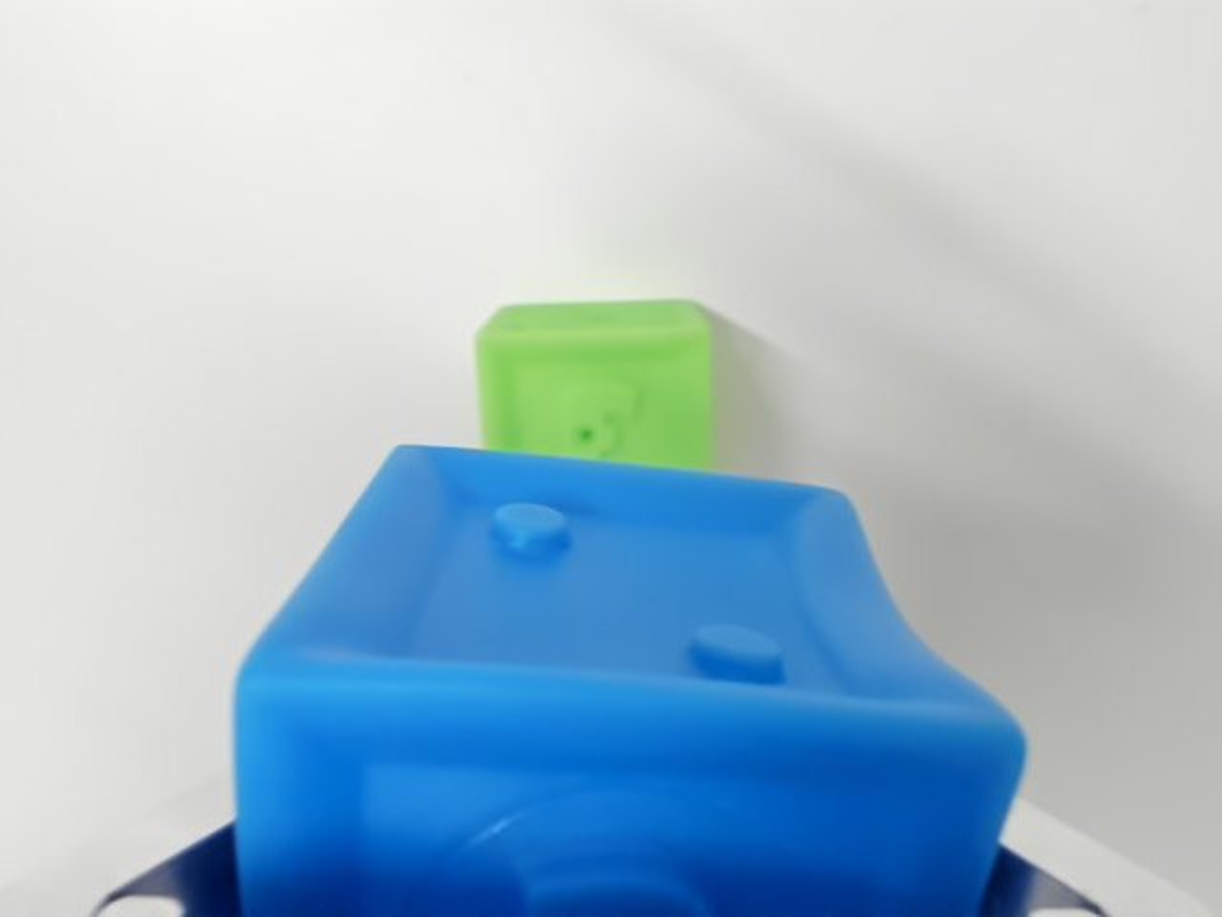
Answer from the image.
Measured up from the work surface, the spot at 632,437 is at 4.9 cm.
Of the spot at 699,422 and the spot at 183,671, the spot at 699,422 is higher.
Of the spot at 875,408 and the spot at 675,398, the spot at 875,408 is lower.
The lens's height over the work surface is 27.0 cm.
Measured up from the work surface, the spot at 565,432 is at 4.9 cm.
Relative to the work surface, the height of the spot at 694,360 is 4.9 cm.
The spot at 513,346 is 4.9 cm above the work surface.
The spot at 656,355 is 4.9 cm above the work surface.
